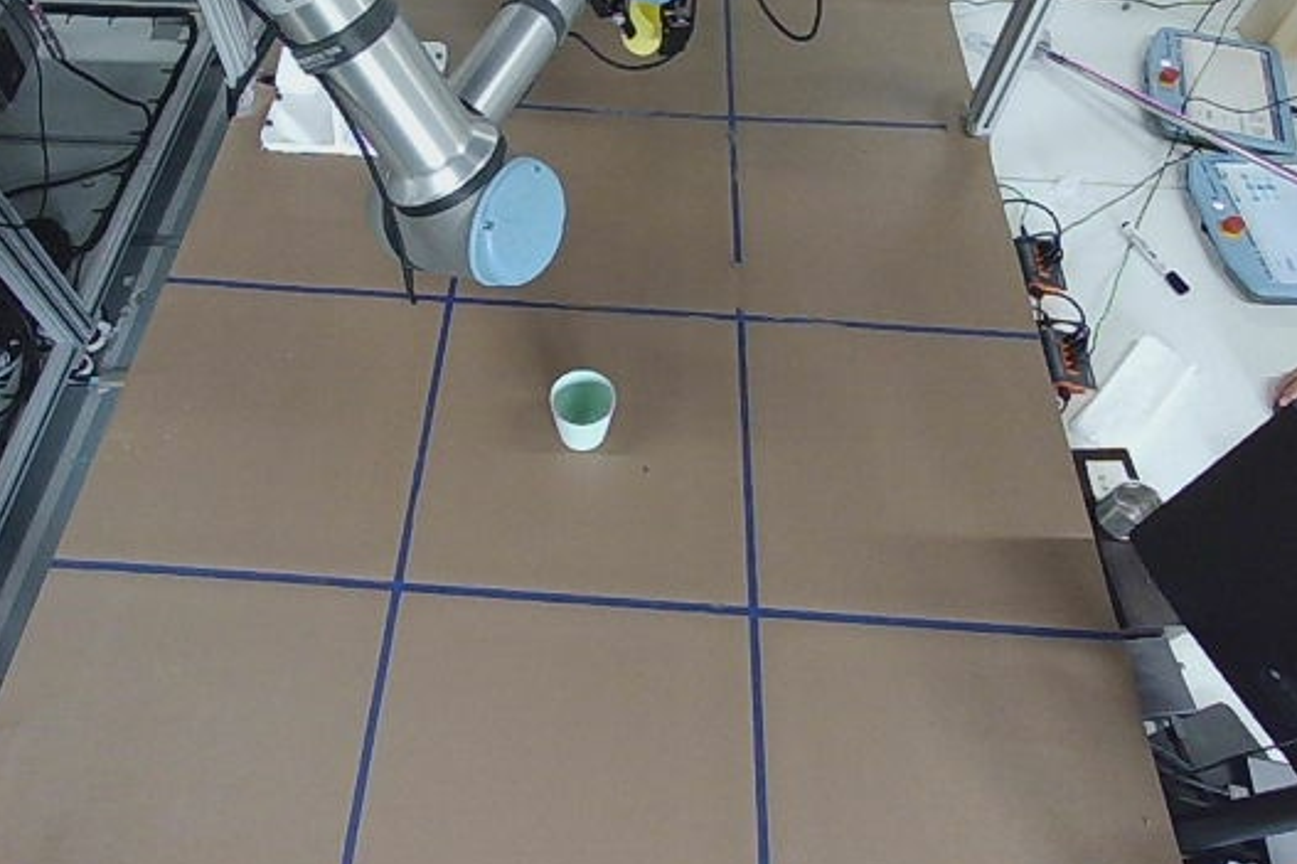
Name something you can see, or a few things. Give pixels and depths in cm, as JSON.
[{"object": "white folded paper towel", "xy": [1153, 400], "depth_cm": 126.4}, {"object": "black laptop computer", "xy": [1256, 560], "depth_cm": 83.1}, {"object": "silver reacher grabber tool", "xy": [1231, 141], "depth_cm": 151.9}]
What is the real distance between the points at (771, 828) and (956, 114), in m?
1.08
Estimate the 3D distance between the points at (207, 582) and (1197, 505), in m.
1.04
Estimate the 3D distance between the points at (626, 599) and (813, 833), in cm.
28.7
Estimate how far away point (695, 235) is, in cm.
131.6
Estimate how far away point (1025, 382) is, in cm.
117.4
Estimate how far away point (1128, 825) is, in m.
0.89
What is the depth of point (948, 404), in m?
1.16
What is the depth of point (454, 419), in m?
1.15
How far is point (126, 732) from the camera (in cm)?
93.7
